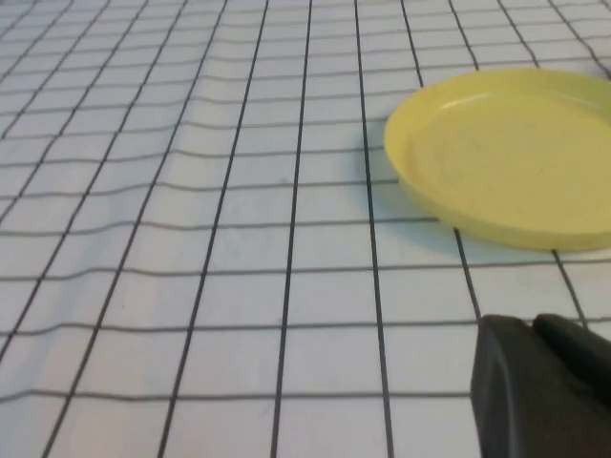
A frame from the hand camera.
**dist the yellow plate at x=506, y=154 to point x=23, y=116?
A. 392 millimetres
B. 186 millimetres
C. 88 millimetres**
A. 392 millimetres

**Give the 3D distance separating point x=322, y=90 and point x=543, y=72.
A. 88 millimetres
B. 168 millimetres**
B. 168 millimetres

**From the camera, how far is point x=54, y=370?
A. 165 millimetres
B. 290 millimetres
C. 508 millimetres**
B. 290 millimetres

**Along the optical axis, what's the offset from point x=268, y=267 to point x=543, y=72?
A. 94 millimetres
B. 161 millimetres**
A. 94 millimetres

